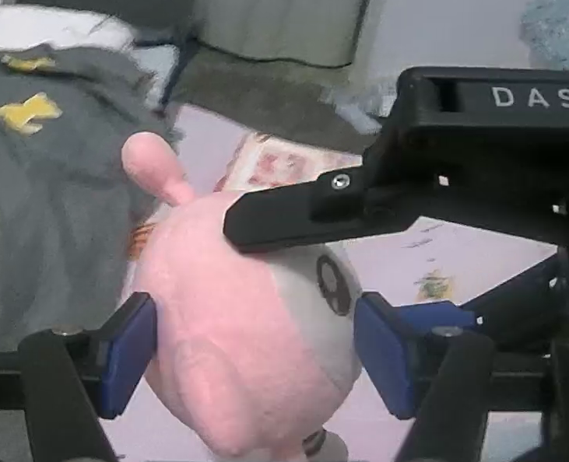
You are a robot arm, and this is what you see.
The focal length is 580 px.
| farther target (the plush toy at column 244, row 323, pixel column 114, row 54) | pixel column 114, row 54 |
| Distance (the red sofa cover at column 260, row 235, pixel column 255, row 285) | not found |
